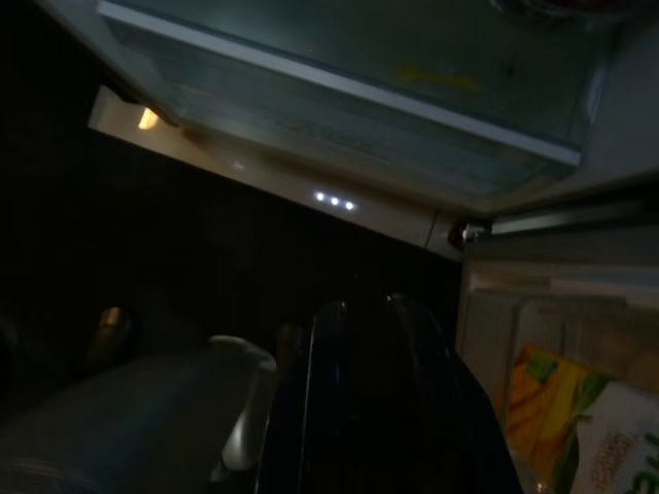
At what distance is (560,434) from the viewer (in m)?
0.298

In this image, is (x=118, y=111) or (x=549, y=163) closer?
(x=549, y=163)

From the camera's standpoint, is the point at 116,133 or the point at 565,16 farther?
the point at 116,133

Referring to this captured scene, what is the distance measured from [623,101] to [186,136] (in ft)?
2.135

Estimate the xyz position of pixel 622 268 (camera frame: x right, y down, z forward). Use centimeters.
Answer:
(21.6, 1.9, 30.6)

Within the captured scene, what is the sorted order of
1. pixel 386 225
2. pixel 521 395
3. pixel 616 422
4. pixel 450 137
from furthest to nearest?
pixel 386 225, pixel 450 137, pixel 521 395, pixel 616 422

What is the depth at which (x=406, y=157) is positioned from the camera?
545mm

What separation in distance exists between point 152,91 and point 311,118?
241mm

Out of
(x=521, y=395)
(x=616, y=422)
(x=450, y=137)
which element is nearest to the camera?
(x=616, y=422)

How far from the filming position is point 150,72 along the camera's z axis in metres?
0.524

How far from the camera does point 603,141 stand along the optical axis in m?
0.364

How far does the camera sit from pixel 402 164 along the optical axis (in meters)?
0.586

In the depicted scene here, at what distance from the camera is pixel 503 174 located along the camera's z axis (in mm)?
487

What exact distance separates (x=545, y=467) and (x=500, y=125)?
29.3 cm

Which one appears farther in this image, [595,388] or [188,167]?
[188,167]

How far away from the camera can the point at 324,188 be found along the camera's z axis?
0.732m

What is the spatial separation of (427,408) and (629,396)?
0.267 metres

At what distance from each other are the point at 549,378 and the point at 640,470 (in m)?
0.088

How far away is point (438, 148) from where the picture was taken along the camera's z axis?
1.547 feet

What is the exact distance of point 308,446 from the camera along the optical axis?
0.064m

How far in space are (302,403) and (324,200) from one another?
2.200 ft

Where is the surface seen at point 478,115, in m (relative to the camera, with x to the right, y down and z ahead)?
(0.144, -0.123, 0.403)

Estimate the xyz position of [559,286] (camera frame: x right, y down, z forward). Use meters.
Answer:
(0.197, 0.038, 0.357)
